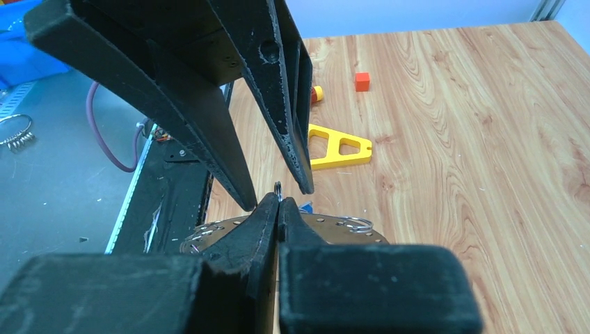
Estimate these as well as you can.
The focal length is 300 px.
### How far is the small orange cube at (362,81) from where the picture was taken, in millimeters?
565mm

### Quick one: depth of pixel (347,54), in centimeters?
65.3cm

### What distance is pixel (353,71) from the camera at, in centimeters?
61.7cm

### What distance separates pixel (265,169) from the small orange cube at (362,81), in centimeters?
25.3cm

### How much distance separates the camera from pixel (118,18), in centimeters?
11.0cm

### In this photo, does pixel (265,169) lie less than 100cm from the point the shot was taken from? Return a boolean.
true

